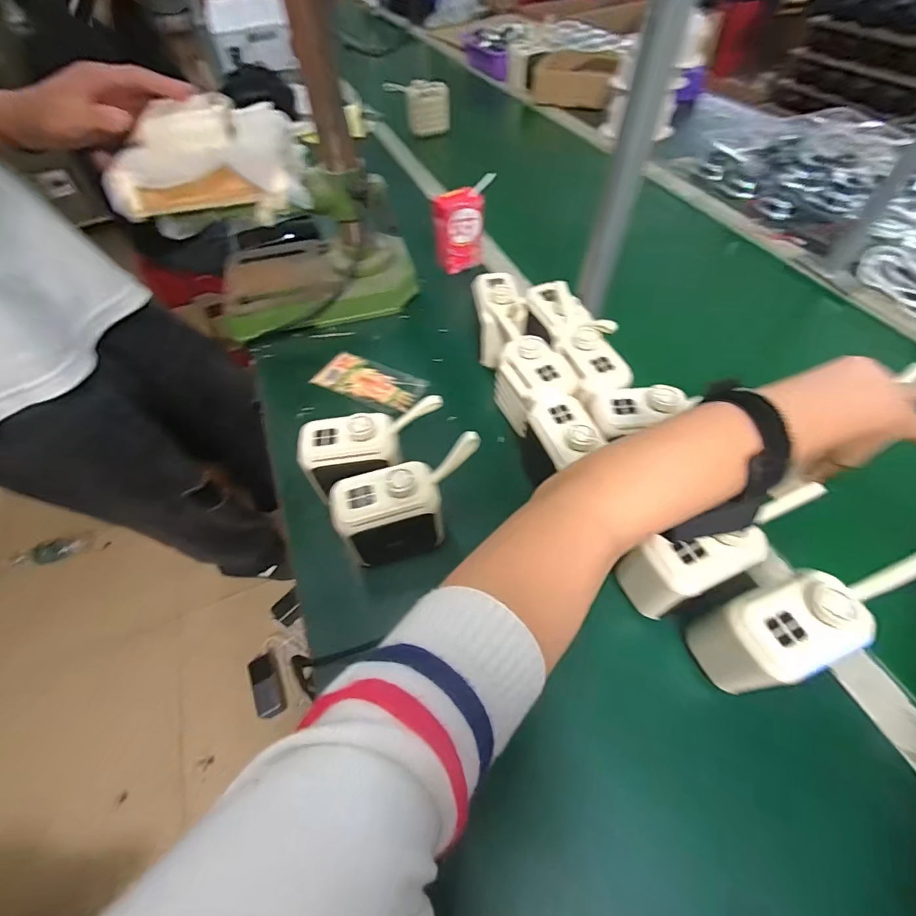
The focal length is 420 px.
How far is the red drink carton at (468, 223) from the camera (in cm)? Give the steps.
Edges: (496, 173), (449, 274)
Actual size ~ 17.4 cm
Apparent size = sqrt((496 - 449)**2 + (274 - 173)**2) = 111 px
Depth = focal length * actual size / apparent size = 420 * 17.4 / 111 = 65.8 cm
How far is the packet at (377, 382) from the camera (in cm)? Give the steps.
Edges: (324, 366), (419, 400)
Actual size ~ 13.1 cm
Apparent size = sqrt((419 - 324)**2 + (400 - 366)**2) = 101 px
Depth = focal length * actual size / apparent size = 420 * 13.1 / 101 = 54.5 cm
